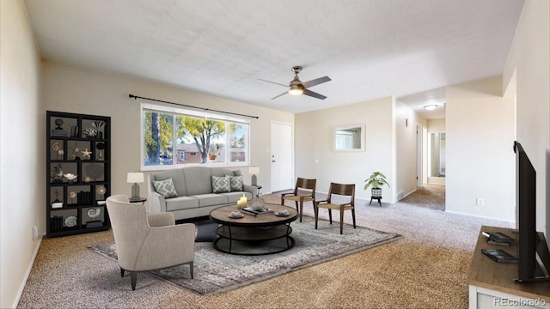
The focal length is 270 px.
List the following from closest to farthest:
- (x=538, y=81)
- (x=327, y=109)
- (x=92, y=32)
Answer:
1. (x=538, y=81)
2. (x=92, y=32)
3. (x=327, y=109)

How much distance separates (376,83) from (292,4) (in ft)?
11.0

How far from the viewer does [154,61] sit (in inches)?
164

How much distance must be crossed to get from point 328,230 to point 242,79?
3131 millimetres

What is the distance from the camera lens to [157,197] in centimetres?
443

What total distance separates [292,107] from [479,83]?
437 centimetres

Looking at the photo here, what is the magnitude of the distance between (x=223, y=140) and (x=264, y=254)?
422 cm

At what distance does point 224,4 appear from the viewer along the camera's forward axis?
2615 mm

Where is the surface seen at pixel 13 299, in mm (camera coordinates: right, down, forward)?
(-2051, 1142, 2100)

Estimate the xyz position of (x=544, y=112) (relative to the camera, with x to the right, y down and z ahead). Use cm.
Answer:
(187, -30, 186)

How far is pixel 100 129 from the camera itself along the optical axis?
4594mm

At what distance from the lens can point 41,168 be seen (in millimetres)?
3980

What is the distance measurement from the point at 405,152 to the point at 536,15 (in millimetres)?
5713

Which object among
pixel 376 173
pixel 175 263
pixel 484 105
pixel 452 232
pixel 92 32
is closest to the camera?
pixel 175 263

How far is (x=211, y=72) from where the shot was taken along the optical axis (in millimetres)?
4711

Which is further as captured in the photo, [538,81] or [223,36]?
[223,36]

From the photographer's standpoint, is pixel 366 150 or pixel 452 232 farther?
pixel 366 150

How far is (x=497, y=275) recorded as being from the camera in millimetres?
1473

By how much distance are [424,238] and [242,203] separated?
8.85 feet

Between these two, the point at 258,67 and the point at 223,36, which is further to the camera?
the point at 258,67

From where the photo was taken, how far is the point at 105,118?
4484 mm

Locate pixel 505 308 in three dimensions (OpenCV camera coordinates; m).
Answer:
(1.17, 0.78, 1.36)

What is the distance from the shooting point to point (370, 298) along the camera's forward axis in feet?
7.37
